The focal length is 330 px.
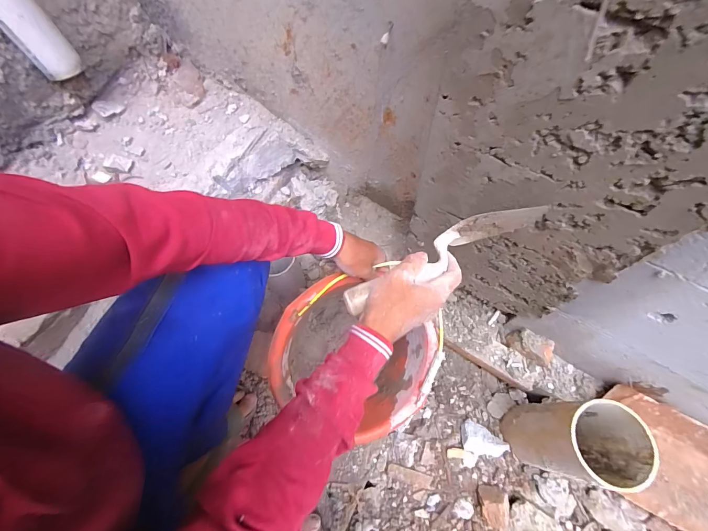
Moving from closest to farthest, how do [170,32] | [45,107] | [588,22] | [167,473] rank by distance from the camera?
[588,22] < [167,473] < [45,107] < [170,32]

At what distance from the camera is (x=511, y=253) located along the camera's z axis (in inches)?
20.81

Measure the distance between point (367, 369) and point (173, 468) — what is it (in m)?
0.392

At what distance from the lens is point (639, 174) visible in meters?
0.322

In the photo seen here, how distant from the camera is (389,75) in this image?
21.28 inches

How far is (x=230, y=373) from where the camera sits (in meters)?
0.503

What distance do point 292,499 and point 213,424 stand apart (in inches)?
11.44

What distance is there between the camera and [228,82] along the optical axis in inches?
32.18

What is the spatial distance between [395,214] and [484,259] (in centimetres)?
32.6

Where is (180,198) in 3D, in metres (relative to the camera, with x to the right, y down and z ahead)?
(-0.189, -0.073, 0.356)

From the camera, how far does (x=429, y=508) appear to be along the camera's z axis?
2.119 feet

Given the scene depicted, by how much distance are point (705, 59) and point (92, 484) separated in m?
0.552

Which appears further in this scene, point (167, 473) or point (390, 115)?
point (390, 115)

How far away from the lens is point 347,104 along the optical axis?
25.51 inches

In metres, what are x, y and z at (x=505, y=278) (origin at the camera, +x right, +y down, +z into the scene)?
(0.276, 0.024, 0.597)

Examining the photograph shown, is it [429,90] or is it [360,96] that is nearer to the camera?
[429,90]

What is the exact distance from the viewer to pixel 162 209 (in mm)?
338

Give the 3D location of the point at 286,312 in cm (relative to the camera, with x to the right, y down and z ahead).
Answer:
(-11.1, 7.6, 53.3)

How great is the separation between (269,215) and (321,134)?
44.5cm

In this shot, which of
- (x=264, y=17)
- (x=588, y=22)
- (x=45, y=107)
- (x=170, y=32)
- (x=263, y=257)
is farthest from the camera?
(x=170, y=32)

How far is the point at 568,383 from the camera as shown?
0.714 meters

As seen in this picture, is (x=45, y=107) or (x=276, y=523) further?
(x=45, y=107)

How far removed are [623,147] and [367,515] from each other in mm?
731
